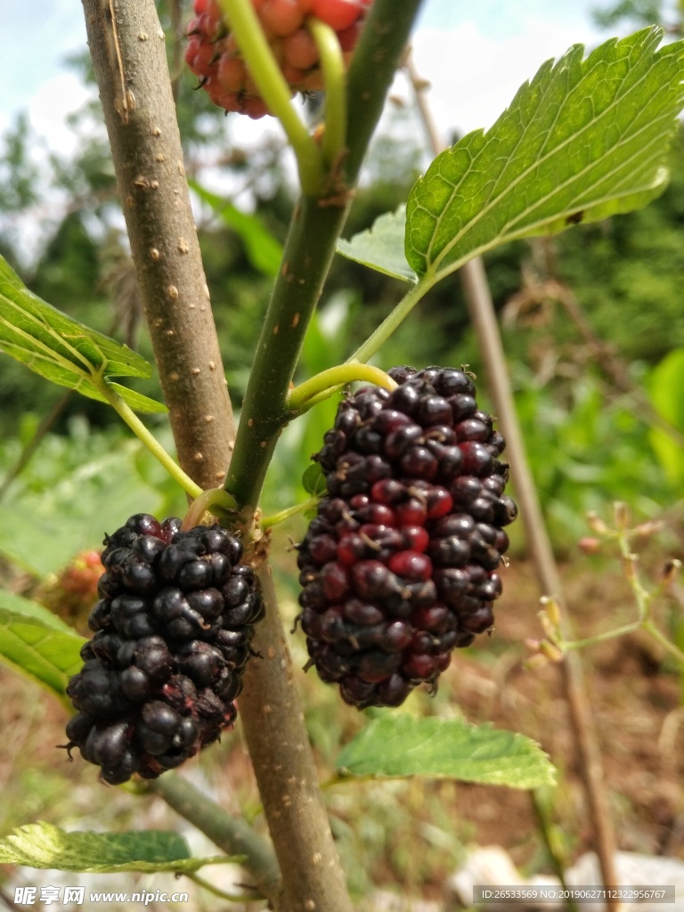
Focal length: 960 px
How wide is the dark purple mulberry at column 405, row 534, so I know how far to open the claw in centimeters? Answer: Approximately 1.6 cm.
Please estimate how far the green leaf at column 444, row 753 lies from the dark purple mulberry at column 405, row 534. I need it in centimeters. Answer: Close to 4.2 cm.
Need to know how long the dark purple mulberry at column 405, row 534 is before moving on. I need it in centimeters. Answer: Looks like 2.9 cm.
Need the farther of the green leaf at column 444, row 753 and the dark purple mulberry at column 405, row 534 from the camera. Answer: That would be the green leaf.
